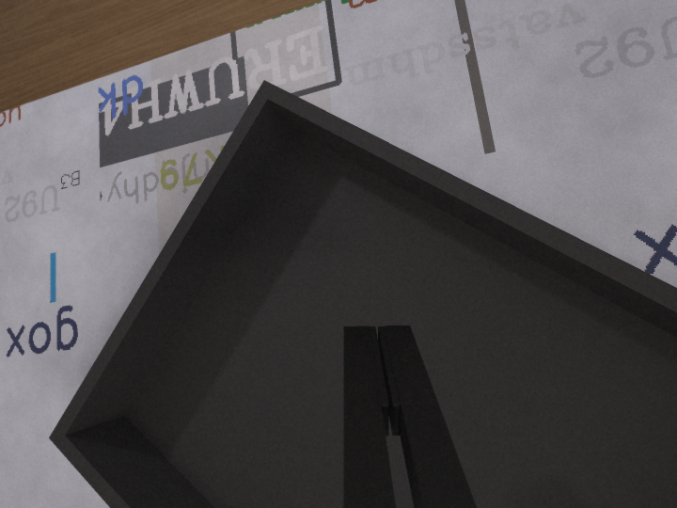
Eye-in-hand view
Q: What vertical jog, in the gripper's own frame, puts the fingertips in line with the tray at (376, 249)? (Unit: cm) Answer in a sentence.
A: Viewed through the wrist-mounted camera, the tray is displaced vertically from the gripper's boresight by 1.1 cm up.
Q: Is the fingertip distance to the point at (255, 286) shorter than 20 cm? True or false?
A: true
Q: The gripper needs to line up with the point at (662, 410); what side-to-side move does that take? (Unit: cm) Answer in a sentence.
A: With respect to the gripper tips, the lateral displacement of the point at (662, 410) is 12.2 cm right.
Q: Distance of the point at (371, 186) from the gripper fingertips? (Unit: cm) Answer in a sentence.
A: The gap from the gripper tips to the point at (371, 186) is around 10.1 cm.
Q: Still short of the tray after the jaws advance 10 cm straight ahead? True or false?
A: false
Q: In the eye-in-hand camera, how far vertically is the point at (662, 410) from the gripper's approach line? (Unit: cm) Answer in a sentence.
A: In the gripper's frame, the point at (662, 410) sits relative to its pointing line, up or down, at 4.3 cm down.
